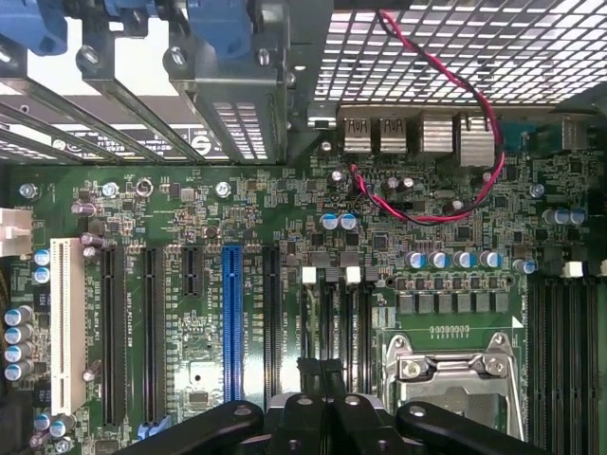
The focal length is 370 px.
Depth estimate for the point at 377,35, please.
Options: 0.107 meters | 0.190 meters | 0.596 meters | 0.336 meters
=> 0.107 meters
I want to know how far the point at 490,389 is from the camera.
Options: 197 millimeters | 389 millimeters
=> 197 millimeters
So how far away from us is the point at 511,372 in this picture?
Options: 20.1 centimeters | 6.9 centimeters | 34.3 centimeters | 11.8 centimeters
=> 20.1 centimeters
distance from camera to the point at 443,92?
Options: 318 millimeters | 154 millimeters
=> 154 millimeters
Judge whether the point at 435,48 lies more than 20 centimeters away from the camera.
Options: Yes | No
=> No
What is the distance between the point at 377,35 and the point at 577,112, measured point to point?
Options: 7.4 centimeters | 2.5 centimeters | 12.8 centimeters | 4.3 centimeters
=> 12.8 centimeters
